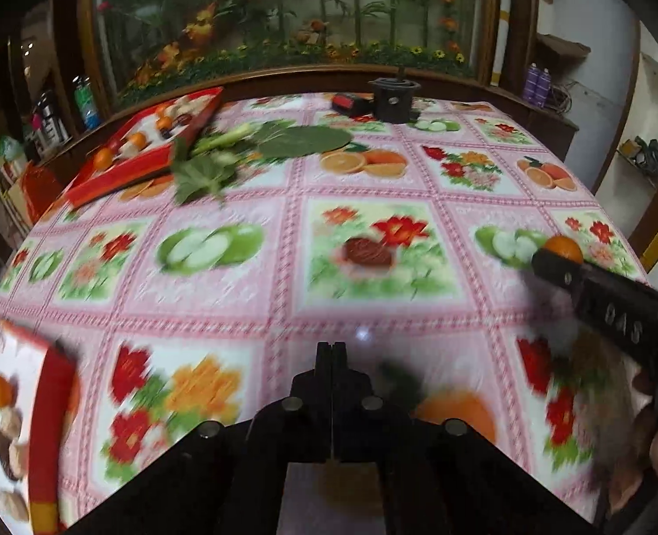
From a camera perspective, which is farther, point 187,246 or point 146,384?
point 187,246

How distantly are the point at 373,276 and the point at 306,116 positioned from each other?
305mm

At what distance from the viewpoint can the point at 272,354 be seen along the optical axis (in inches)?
5.09

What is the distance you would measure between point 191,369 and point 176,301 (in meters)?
0.048

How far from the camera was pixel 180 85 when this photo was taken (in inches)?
33.23

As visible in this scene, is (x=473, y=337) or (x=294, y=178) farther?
(x=294, y=178)

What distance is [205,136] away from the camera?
1.022 ft

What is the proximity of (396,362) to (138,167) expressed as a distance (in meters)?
0.321

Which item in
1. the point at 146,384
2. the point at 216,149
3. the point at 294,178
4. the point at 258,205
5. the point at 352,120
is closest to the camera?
the point at 146,384

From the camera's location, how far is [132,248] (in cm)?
18.4

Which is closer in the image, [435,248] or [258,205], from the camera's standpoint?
[435,248]

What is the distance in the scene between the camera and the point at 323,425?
72mm

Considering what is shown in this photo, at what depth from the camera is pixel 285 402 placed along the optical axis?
0.077 metres

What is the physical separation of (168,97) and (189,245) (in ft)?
3.690

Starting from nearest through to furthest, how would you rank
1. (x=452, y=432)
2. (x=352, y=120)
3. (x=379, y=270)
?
(x=452, y=432), (x=379, y=270), (x=352, y=120)

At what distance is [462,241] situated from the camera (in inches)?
7.15

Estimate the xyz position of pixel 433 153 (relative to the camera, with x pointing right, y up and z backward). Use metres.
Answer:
(0.118, 0.131, -0.275)

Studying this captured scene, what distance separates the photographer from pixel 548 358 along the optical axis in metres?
0.118

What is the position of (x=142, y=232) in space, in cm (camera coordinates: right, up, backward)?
(-16.6, 3.3, -19.8)

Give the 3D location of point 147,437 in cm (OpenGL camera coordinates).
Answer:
(-9.4, -8.6, -9.5)

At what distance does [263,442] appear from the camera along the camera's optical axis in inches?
2.31

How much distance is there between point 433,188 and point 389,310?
0.138 metres

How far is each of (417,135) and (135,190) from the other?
0.358 metres
